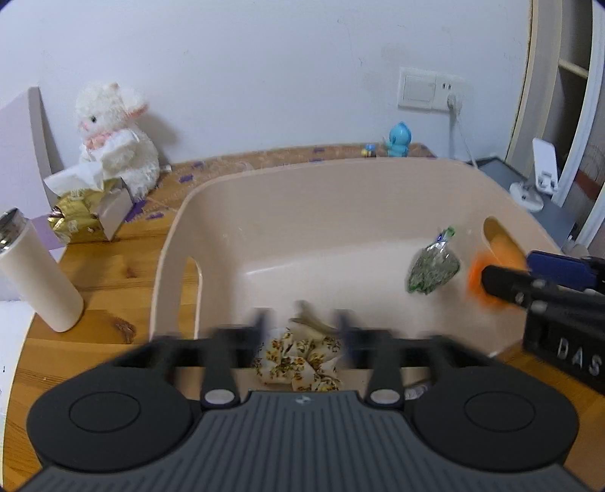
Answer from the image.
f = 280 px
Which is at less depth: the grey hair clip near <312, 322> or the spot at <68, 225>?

The grey hair clip near <312, 322> is closest.

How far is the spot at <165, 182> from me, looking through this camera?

I'd estimate 48.6cm.

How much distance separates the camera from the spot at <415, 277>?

Estimated at 28.6cm.

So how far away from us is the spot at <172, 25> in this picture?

About 34.8cm.

